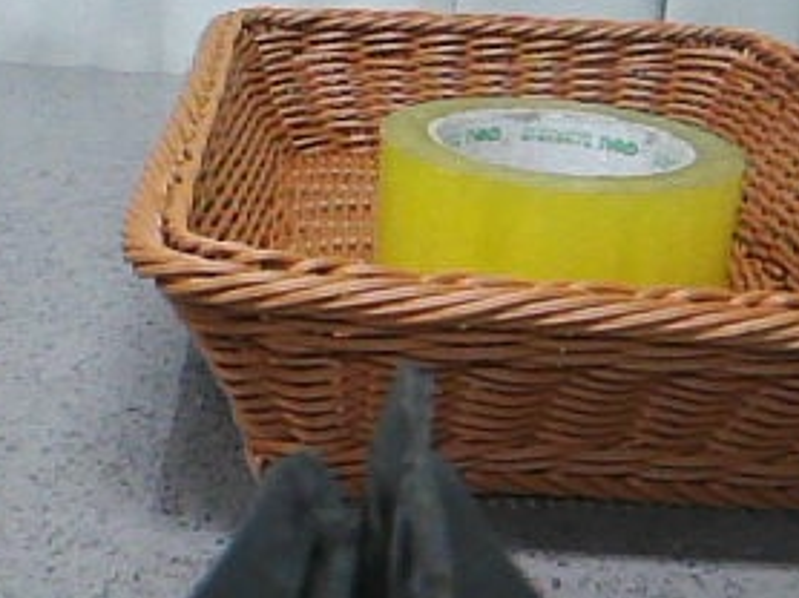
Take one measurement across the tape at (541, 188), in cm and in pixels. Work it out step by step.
Physical size: about 10.5 cm
Opposite edges: (381, 178), (739, 203)
Apparent size = sqrt((739 - 381)^2 + (203 - 178)^2) = 359 px
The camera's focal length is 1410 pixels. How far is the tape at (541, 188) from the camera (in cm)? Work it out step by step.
Distance = focal length * physical size / apparent size = 1410 * 10.5 / 359 = 41.2 cm
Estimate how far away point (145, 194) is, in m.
0.345
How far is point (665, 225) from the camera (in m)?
0.393
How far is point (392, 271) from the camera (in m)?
0.297
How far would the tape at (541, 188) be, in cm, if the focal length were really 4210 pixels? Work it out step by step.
Distance = focal length * physical size / apparent size = 4210 * 10.5 / 359 = 123.1 cm
